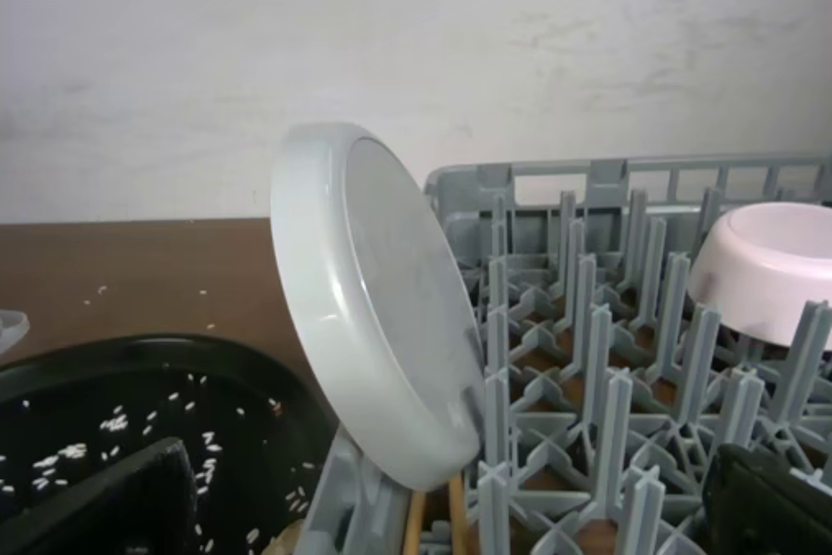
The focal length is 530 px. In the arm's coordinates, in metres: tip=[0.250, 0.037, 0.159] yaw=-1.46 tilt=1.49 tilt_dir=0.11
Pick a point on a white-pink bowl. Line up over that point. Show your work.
White-pink bowl: pixel (791, 253)
Where the gripper would land: below the picture
Error right in the picture: about 0.193 m
Error up in the picture: about 0.203 m
Picture right, in the arm's axes = (cos(yaw), sin(yaw)) = (cos(-1.46), sin(-1.46)) = (0.111, -0.994)
Picture up, in the arm's axes = (-sin(yaw), cos(yaw)) = (0.994, 0.111)
Move = error right * picture right + error up * picture up = 0.193 * (0.111, -0.994) + 0.203 * (0.994, 0.111) = (0.223, -0.169) m
New position = tip + move = (0.250, 0.037) + (0.223, -0.169) = (0.473, -0.132) m
Length of the move = sqrt(0.223^2 + (-0.169)^2) = 0.280 m
Lined up to begin with (within 0.02 m)? 0.280 >= 0.02, so no
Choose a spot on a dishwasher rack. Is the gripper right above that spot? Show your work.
Dishwasher rack: pixel (627, 383)
Where the gripper would land: below the picture
Error right in the picture: about 0.073 m
Error up in the picture: about 0.111 m
Picture right, in the arm's axes = (cos(yaw), sin(yaw)) = (cos(-1.46), sin(-1.46)) = (0.111, -0.994)
Picture up, in the arm's axes = (-sin(yaw), cos(yaw)) = (0.994, 0.111)
Move = error right * picture right + error up * picture up = 0.073 * (0.111, -0.994) + 0.111 * (0.994, 0.111) = (0.118, -0.060) m
New position = tip + move = (0.250, 0.037) + (0.118, -0.060) = (0.368, -0.023) m
Length of the move = sqrt(0.118^2 + (-0.060)^2) = 0.132 m
Lined up (within 0.02 m)? 0.132 >= 0.02, so no
